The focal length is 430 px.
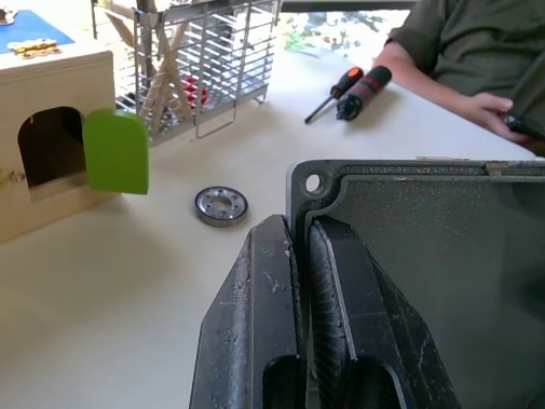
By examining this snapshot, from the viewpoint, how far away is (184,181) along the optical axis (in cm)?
39.2

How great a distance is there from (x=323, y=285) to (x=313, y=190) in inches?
1.06

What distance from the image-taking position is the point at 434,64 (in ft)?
2.853

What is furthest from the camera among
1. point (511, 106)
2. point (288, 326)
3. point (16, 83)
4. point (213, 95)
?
point (511, 106)

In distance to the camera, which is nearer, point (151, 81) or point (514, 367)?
point (514, 367)

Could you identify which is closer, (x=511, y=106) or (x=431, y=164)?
(x=431, y=164)

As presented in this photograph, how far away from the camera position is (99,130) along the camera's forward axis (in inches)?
11.89

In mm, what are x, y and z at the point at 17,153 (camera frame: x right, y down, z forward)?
(-172, -34, 277)

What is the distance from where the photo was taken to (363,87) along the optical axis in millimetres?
548

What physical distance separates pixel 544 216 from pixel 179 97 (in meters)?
0.372

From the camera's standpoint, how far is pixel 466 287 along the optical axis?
0.115 meters

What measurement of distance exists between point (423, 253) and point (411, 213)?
0.012m

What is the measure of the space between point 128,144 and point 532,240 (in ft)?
0.881

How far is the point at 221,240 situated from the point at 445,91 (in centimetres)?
57.1

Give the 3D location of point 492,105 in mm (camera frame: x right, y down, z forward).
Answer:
(368, -167, 716)

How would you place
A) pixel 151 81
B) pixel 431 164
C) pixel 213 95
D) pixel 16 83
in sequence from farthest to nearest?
pixel 213 95, pixel 151 81, pixel 16 83, pixel 431 164

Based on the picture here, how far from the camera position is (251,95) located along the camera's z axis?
21.05 inches

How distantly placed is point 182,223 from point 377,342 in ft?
1.005

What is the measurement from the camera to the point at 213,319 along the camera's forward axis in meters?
0.067

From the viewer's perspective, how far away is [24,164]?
314mm

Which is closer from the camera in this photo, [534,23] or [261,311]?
[261,311]

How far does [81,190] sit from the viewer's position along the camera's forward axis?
330 mm

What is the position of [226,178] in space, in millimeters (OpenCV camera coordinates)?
(-45, -25, 407)
